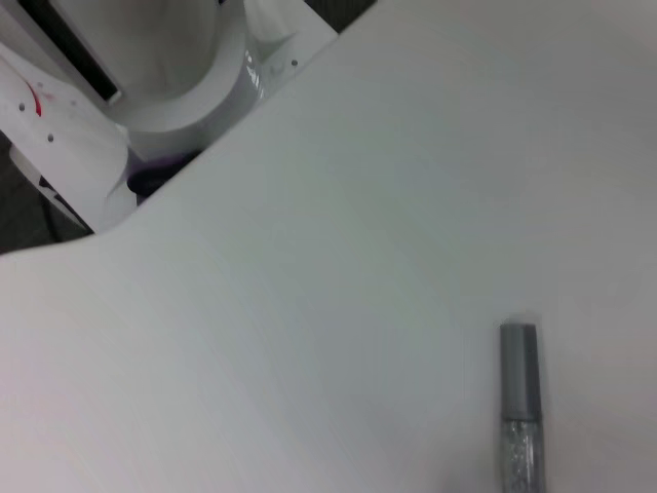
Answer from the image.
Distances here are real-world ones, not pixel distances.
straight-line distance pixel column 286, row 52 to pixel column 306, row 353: 63.5 cm
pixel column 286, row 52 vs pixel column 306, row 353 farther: Pixel column 286, row 52
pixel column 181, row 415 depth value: 22.0 cm
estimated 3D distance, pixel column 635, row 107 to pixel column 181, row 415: 20.4 cm
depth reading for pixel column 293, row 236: 23.3 cm
